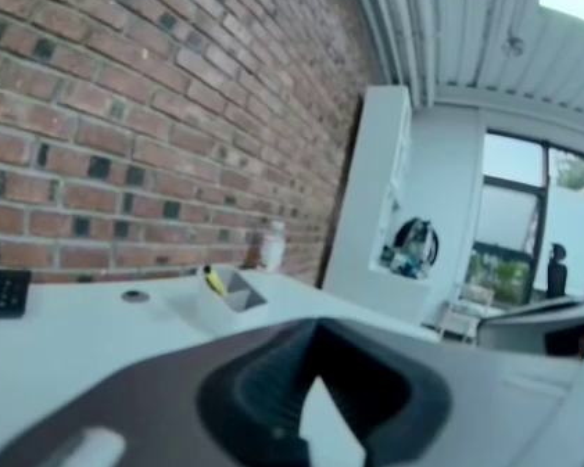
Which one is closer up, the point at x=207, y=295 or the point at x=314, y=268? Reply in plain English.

Looks like the point at x=207, y=295.

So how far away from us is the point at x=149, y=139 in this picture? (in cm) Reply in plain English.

That's 37.7 cm.

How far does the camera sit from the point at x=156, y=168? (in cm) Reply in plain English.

The camera is 41.2 cm from the point at x=156, y=168.

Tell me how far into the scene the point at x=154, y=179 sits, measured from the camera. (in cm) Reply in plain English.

That's 41.6 cm.

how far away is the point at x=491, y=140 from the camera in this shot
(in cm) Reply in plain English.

About 166.4 cm from the camera.

